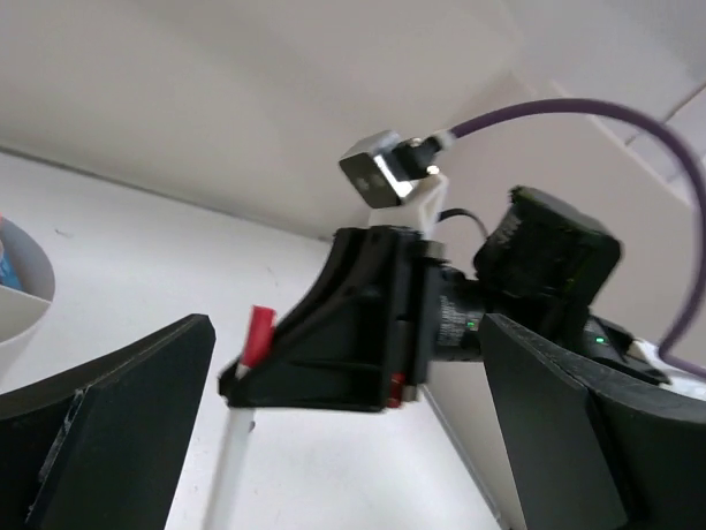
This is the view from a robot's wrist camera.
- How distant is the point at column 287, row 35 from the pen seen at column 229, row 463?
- 22.7 inches
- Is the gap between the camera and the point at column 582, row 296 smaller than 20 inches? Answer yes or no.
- yes
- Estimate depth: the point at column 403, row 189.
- 10.5 inches
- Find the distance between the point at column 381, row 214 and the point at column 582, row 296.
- 5.4 inches
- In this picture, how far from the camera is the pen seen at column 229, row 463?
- 8.7 inches
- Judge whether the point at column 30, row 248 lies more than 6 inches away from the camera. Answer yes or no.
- yes
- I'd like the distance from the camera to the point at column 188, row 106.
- 25.3 inches
